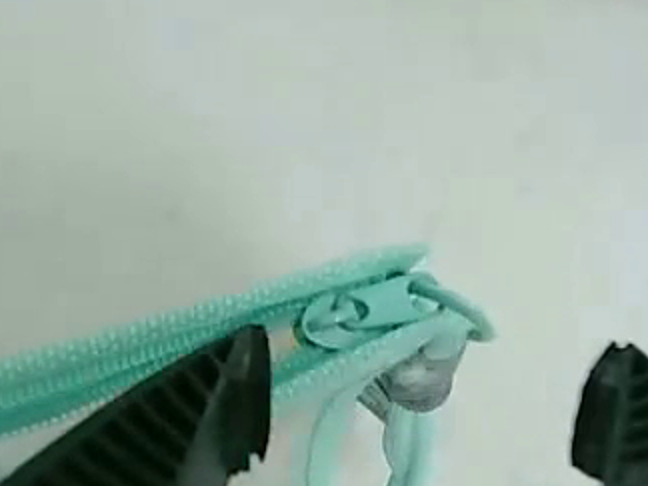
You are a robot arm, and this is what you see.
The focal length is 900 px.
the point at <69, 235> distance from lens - 384 millimetres.
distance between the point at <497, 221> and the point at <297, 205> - 91 millimetres.
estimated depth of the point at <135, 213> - 392 millimetres.
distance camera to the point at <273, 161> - 410 millimetres.
